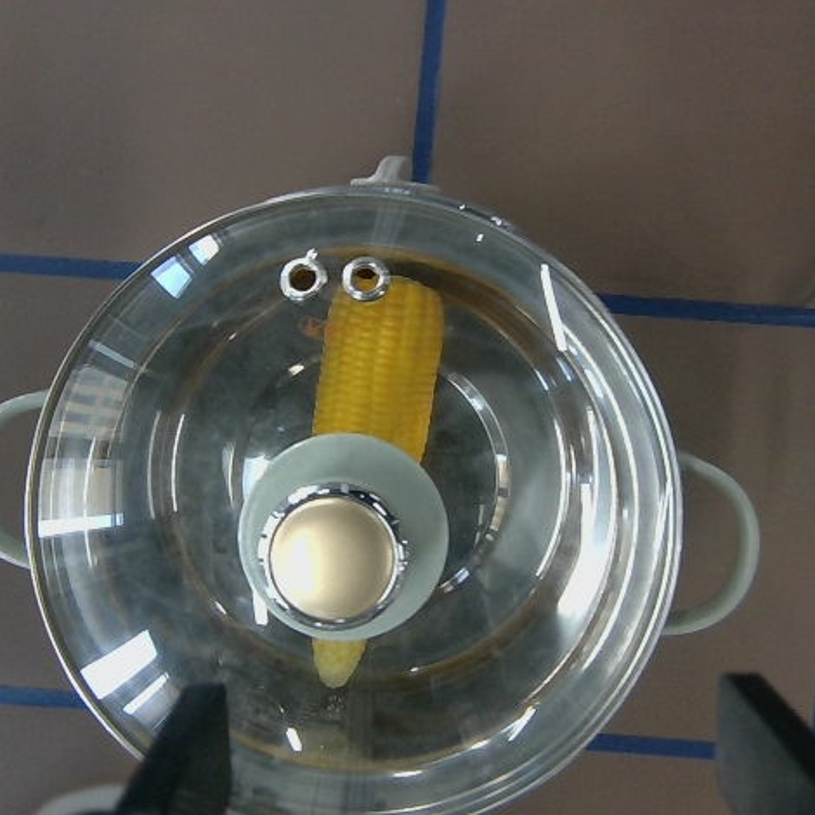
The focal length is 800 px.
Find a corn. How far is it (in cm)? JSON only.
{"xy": [380, 356], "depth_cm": 33.2}
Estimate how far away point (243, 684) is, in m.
0.345
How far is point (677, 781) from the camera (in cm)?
43.9
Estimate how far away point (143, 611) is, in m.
0.329
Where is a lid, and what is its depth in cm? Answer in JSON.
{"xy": [354, 451], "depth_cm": 26.0}
